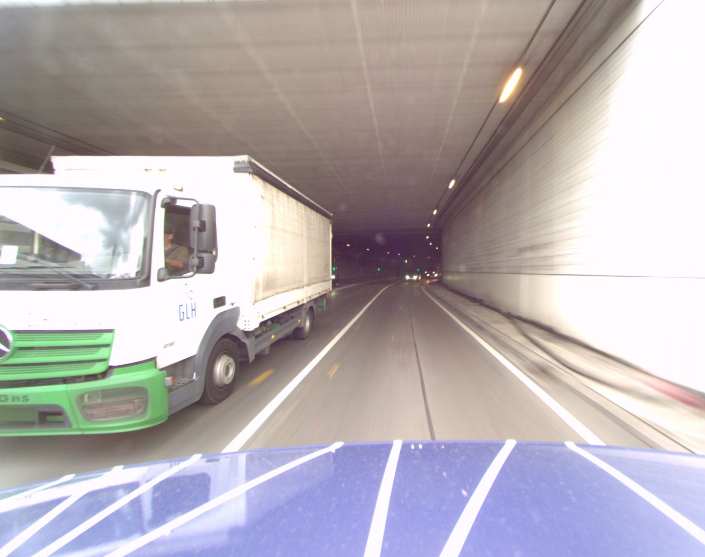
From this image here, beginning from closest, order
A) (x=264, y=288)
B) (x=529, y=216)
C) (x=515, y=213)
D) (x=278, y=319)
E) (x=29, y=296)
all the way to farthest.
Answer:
(x=29, y=296)
(x=264, y=288)
(x=278, y=319)
(x=529, y=216)
(x=515, y=213)

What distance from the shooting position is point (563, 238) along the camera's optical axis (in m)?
6.22

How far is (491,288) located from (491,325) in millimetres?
3337

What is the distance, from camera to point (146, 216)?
10.6ft

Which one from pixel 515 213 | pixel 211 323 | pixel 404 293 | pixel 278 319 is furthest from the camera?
pixel 404 293

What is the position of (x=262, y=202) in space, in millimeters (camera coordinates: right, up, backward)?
(-1241, 1078, -5005)

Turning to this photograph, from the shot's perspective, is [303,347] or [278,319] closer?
[278,319]

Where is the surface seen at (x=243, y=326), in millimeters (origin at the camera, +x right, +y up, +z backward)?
(-1423, -650, -4793)

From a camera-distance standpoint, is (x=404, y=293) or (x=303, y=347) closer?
(x=303, y=347)

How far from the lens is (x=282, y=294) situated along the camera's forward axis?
19.0 feet

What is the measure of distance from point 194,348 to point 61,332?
101cm

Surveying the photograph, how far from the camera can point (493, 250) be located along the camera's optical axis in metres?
11.5

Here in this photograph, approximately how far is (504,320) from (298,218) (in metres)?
6.59

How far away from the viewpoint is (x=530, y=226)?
8007 mm

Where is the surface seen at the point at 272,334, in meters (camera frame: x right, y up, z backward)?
(-1.40, -1.03, -6.44)

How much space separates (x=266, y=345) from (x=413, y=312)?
7.62 metres

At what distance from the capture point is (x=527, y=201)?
26.7 feet

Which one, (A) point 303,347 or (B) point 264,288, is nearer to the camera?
(B) point 264,288

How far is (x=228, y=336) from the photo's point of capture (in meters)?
4.44

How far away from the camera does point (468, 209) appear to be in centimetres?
1615

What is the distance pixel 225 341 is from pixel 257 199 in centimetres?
191

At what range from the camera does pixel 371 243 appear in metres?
46.5

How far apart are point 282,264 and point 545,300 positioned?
574 cm
